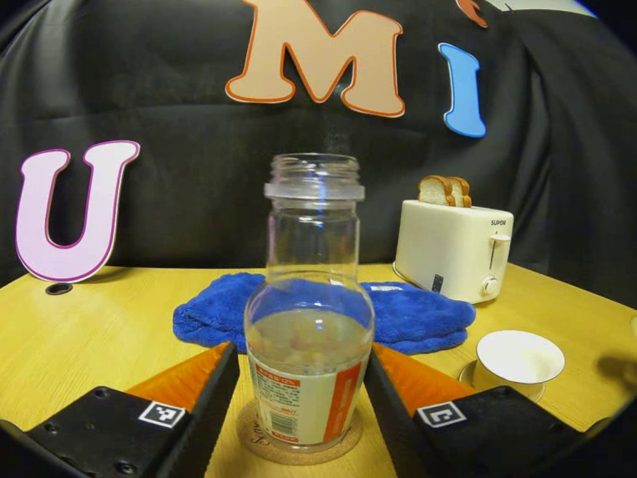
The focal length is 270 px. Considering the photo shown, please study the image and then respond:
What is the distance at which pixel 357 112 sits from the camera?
0.459 metres

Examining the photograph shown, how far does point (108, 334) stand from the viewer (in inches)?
8.59

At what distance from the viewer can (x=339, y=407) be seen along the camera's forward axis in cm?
10.6

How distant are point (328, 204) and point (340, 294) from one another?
0.128 ft

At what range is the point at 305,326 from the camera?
0.095m

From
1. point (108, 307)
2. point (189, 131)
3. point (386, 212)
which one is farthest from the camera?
point (386, 212)

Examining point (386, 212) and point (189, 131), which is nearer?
point (189, 131)

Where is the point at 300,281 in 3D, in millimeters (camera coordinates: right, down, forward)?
(-6, 18, 98)

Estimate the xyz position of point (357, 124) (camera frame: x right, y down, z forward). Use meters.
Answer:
(0.079, -0.247, 0.467)

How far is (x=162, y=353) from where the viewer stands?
0.215 metres

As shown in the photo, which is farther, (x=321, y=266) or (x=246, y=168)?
(x=246, y=168)

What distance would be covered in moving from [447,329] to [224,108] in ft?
1.627

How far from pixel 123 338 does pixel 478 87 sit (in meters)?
0.914

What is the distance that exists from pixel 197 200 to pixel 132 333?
0.283 metres

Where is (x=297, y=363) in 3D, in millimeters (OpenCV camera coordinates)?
(-7, 55, 93)

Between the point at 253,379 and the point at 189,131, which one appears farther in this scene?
the point at 189,131

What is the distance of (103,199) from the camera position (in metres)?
0.350

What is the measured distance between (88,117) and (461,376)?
70.8cm

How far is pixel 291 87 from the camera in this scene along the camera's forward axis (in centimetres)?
41.1

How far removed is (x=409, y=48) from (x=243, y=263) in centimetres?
66.0

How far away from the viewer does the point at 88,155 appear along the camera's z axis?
33.9 cm

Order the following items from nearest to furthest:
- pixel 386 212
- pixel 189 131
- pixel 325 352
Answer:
1. pixel 325 352
2. pixel 189 131
3. pixel 386 212

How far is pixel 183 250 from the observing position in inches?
17.82
